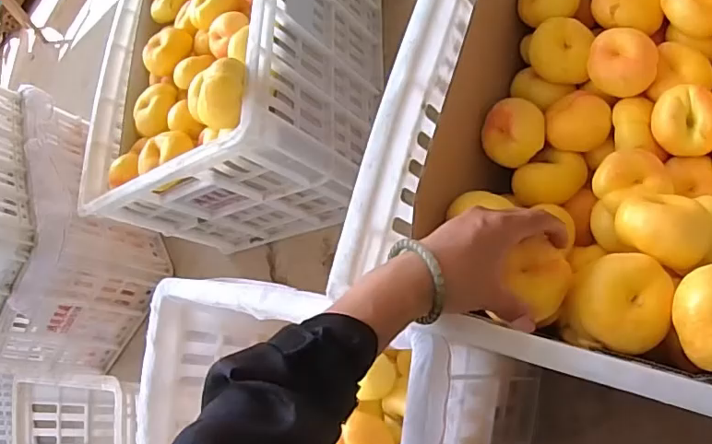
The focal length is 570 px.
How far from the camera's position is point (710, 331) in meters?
0.313

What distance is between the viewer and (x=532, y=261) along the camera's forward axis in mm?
421

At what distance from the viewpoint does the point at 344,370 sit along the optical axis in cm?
31.6

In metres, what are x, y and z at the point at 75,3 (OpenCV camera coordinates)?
(-1.049, -0.835, 1.797)

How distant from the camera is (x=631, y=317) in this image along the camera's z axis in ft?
1.181

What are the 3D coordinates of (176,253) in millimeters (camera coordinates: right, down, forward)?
(-344, 50, 1045)

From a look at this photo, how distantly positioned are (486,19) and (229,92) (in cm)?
27.7

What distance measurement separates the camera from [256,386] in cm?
29.9

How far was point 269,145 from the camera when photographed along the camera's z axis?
623 mm

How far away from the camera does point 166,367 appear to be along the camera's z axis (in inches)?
23.30

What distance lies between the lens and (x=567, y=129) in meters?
0.517

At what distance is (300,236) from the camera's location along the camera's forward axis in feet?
3.007

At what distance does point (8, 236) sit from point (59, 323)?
223mm

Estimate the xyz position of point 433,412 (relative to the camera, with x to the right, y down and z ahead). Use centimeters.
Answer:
(5.5, 13.7, 38.8)
